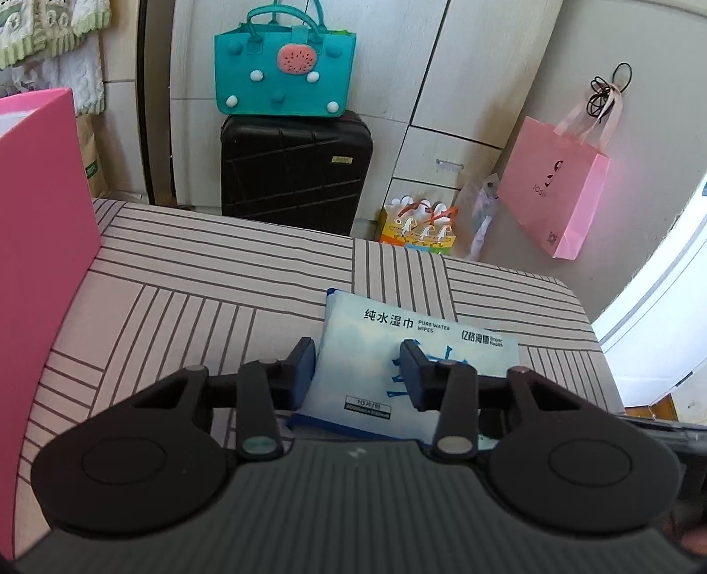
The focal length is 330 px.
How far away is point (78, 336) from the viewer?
136 mm

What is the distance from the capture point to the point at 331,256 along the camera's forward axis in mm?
226

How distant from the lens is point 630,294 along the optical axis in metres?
0.508

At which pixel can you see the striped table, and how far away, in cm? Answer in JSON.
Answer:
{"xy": [197, 287], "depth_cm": 18.2}

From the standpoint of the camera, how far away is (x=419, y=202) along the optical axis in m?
1.096

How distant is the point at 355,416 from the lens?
13.9cm

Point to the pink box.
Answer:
[31, 264]

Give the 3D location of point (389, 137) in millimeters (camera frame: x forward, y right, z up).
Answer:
(917, 108, 443)

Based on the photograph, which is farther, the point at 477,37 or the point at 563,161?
the point at 477,37

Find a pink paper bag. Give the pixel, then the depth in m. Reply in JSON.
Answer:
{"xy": [563, 179], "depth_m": 0.612}

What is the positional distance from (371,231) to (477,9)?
0.830 m

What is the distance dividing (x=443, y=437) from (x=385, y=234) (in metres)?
1.029

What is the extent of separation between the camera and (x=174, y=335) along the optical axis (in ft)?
0.517

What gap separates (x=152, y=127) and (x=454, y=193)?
40.58 inches

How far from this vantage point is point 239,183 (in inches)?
28.33

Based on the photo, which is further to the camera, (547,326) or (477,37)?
(477,37)

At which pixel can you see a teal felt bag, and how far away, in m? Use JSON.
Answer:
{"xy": [284, 72], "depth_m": 0.567}

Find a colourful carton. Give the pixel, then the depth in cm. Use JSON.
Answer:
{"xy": [418, 226], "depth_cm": 104.5}

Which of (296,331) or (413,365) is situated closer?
(413,365)

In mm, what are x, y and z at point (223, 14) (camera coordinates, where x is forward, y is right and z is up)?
(572, -329, 675)

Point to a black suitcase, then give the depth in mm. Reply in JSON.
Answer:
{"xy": [295, 171], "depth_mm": 720}

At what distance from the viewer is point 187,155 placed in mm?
866

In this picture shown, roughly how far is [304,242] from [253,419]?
6.68 inches
